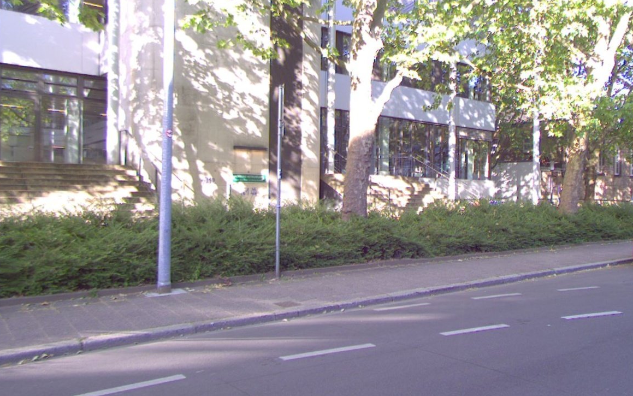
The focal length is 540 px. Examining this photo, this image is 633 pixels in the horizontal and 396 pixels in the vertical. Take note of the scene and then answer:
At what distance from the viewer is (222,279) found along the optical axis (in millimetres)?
8889

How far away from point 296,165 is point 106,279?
1182cm

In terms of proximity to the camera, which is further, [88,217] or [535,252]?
[535,252]

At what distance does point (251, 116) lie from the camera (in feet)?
59.9

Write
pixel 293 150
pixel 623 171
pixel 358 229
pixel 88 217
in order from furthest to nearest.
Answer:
pixel 623 171
pixel 293 150
pixel 358 229
pixel 88 217

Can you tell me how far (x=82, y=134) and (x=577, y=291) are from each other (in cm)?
1813

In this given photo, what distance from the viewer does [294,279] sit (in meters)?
9.23

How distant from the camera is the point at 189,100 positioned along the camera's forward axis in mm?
17039

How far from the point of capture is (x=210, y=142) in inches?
687

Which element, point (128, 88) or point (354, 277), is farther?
point (128, 88)

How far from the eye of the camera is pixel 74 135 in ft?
67.6

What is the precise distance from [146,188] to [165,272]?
8165mm

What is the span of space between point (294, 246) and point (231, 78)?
938 cm

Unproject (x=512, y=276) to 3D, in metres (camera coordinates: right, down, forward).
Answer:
(3.79, 1.45, 10.27)

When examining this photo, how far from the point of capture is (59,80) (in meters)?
22.2

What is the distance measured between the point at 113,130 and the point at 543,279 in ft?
41.7

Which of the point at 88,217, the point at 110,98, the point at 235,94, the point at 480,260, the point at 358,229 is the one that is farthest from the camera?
the point at 235,94

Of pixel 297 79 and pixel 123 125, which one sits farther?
pixel 297 79

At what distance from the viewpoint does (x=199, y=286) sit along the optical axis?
8.51 meters

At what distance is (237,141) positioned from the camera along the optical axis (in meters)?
18.0

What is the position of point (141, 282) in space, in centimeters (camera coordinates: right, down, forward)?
(-257, 121, 821)

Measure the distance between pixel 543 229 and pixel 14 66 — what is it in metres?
17.6

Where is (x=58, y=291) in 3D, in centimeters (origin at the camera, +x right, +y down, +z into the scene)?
(-346, 122, 756)
